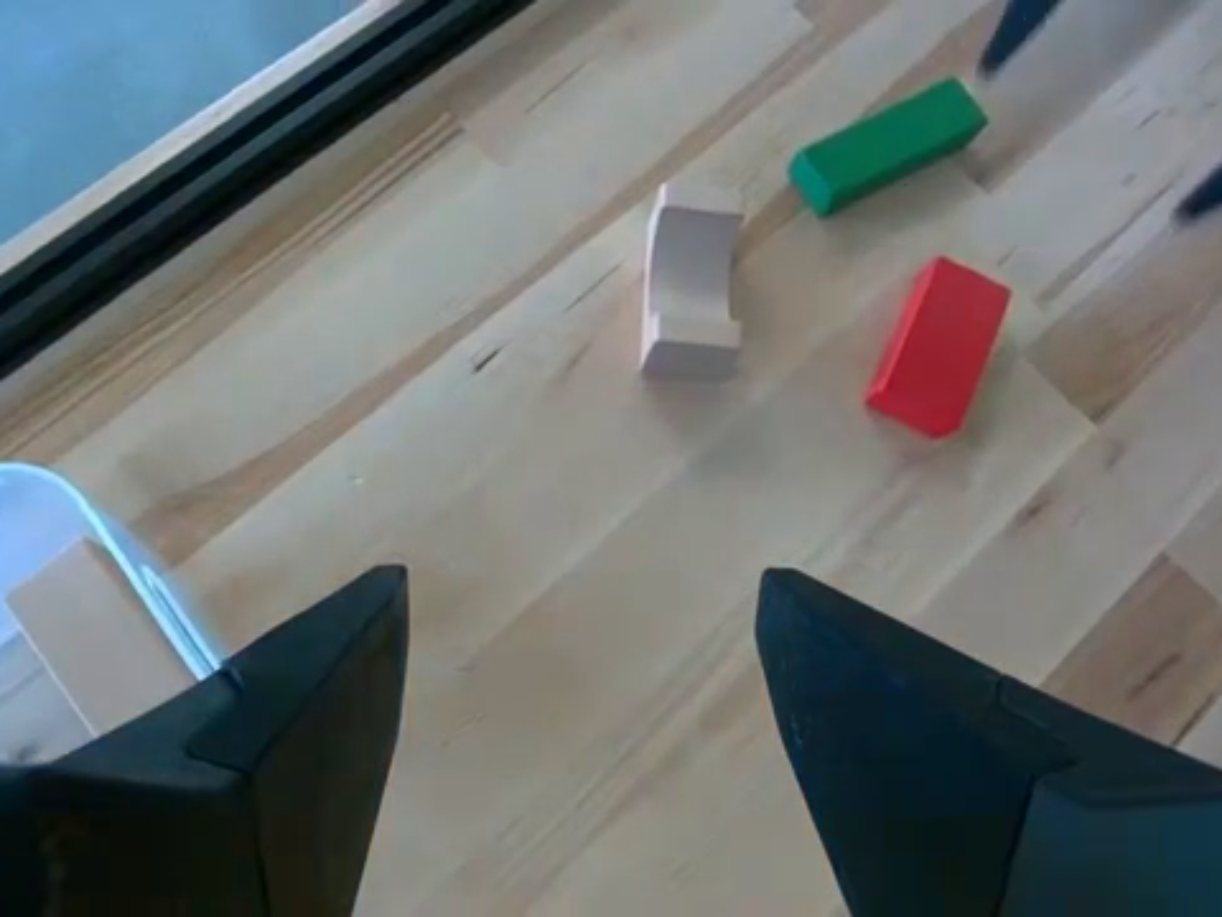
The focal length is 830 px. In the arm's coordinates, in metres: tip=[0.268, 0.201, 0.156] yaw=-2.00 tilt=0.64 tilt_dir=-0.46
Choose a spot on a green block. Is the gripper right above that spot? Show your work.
Green block: pixel (933, 123)
Spot straight below the gripper: (542, 675)
Gap right in the image ≈ 0.153 m
Gap up in the image ≈ 0.208 m
Image right, in the arm's axes = (cos(yaw), sin(yaw)) = (cos(-2.00), sin(-2.00)) = (-0.416, -0.909)
Image up, in the arm's axes = (-sin(yaw), cos(yaw)) = (0.909, -0.416)
Move = gap right × image right + gap up × image up = 0.153 × (-0.416, -0.909) + 0.208 × (0.909, -0.416) = (0.125, -0.226) m
Goal = tip + move = (0.268, 0.201) + (0.125, -0.226) = (0.393, -0.025) m
Length of the move = √(0.125² + (-0.226)²) = 0.258 m
Lined up (within 0.02 m)? 0.258 ≥ 0.02, so no
